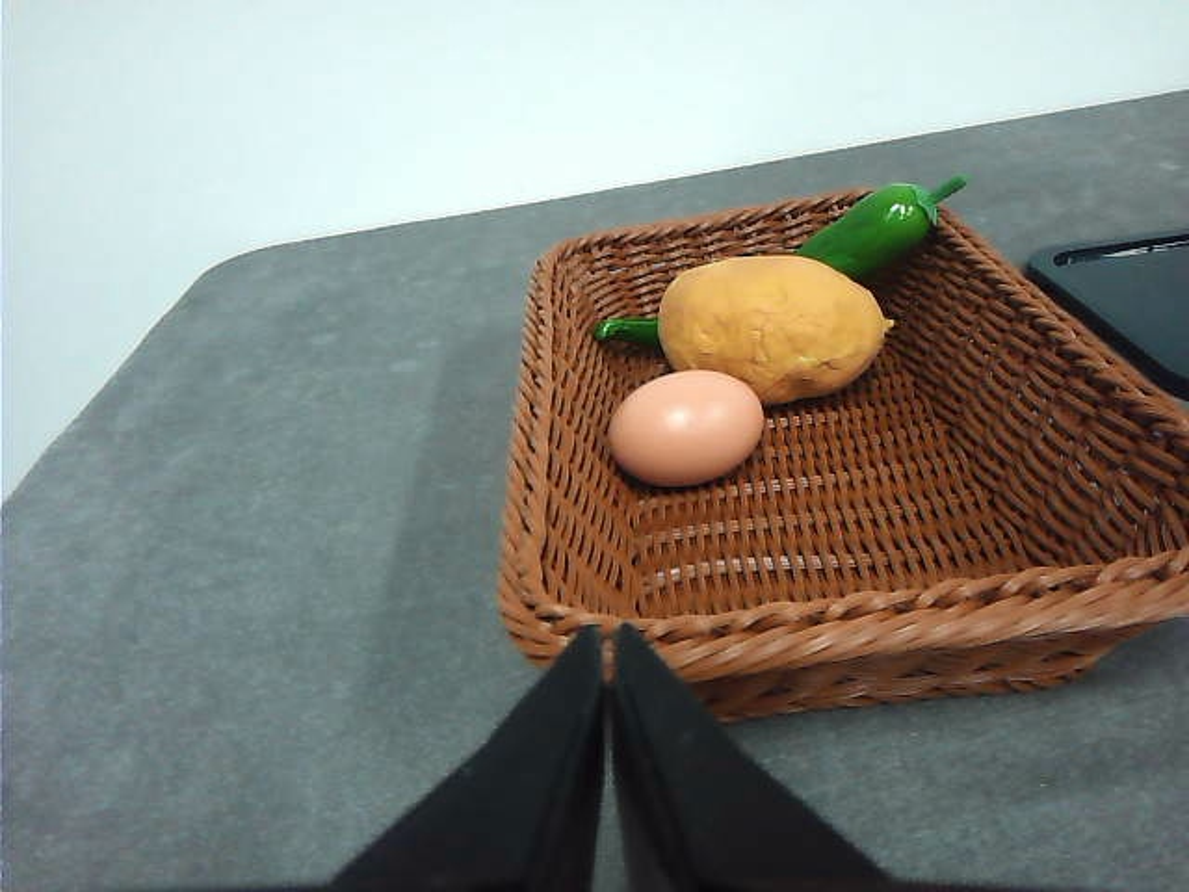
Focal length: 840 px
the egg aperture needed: 6 cm
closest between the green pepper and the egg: the egg
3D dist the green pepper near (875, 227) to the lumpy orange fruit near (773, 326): 9 cm
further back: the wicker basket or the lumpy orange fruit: the lumpy orange fruit
